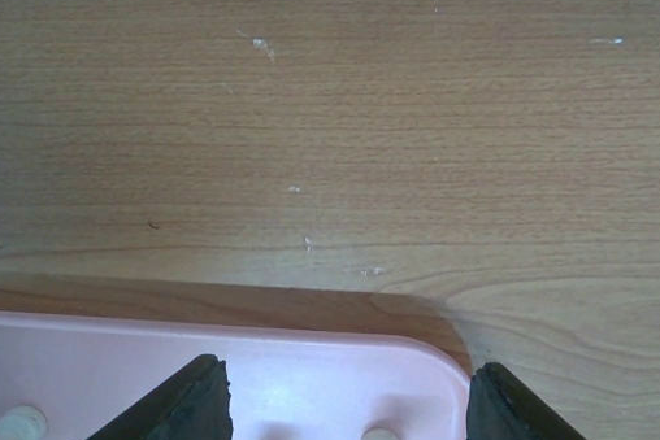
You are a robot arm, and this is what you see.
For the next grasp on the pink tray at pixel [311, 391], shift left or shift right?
Left
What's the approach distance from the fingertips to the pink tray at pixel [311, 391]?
68 mm
